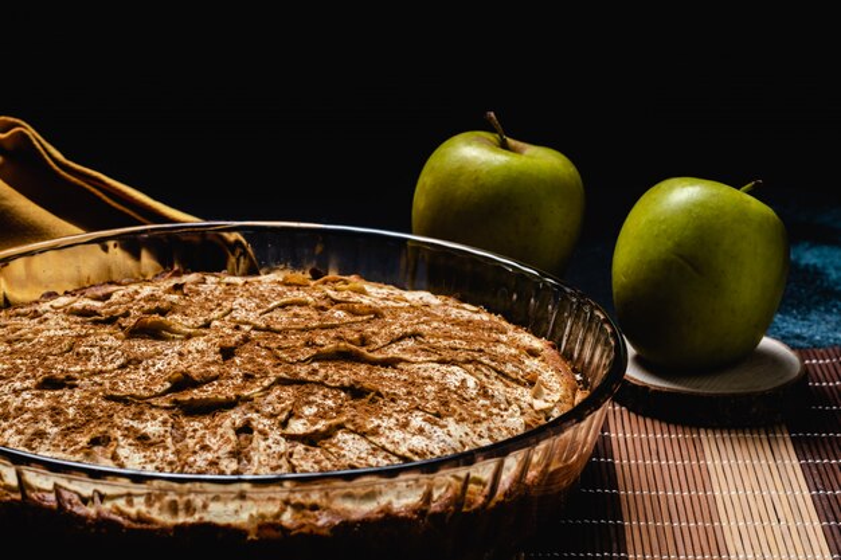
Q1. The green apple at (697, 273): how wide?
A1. Approx. 78 millimeters.

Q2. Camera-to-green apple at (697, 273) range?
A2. Approx. 706 millimeters.

